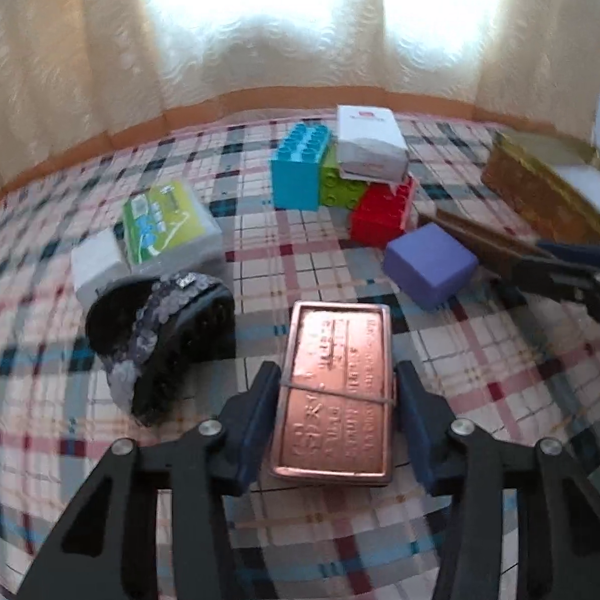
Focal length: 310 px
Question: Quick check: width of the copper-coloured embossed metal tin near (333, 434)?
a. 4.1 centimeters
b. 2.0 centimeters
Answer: a

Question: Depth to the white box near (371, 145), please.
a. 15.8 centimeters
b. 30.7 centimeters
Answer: a

